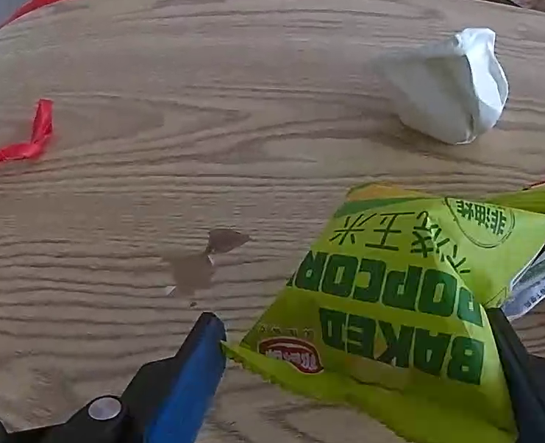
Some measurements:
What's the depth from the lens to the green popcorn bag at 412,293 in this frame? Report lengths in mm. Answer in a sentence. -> The green popcorn bag at 412,293 sits 89 mm from the camera.
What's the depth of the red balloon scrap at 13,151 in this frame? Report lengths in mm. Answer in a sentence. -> The red balloon scrap at 13,151 sits 236 mm from the camera.
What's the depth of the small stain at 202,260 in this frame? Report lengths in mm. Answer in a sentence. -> The small stain at 202,260 sits 202 mm from the camera.
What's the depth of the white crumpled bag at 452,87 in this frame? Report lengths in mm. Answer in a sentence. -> The white crumpled bag at 452,87 sits 198 mm from the camera.
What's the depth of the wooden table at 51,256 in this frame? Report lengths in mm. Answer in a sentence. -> The wooden table at 51,256 sits 206 mm from the camera.
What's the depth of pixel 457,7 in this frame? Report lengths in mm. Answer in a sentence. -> Pixel 457,7 sits 344 mm from the camera.
